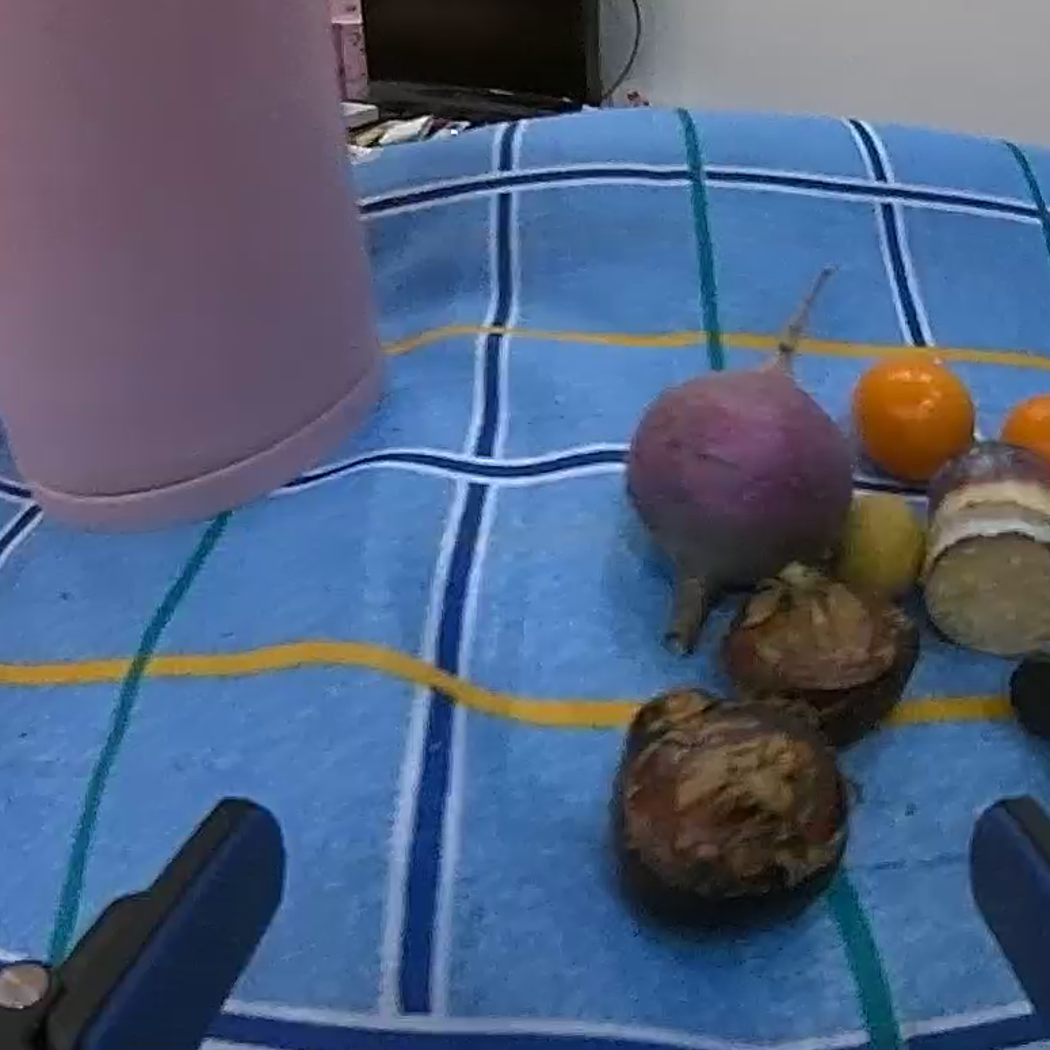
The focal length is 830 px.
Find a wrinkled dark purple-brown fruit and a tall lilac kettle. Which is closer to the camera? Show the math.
Wrinkled dark purple-brown fruit: pixel (819, 644), depth ≈ 16.2 cm
Tall lilac kettle: pixel (80, 63), depth ≈ 13.5 cm
Compare the depths: 13.5 < 16.2
Closer: tall lilac kettle
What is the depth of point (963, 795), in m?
0.157
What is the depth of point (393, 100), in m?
1.837
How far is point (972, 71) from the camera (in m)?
1.143
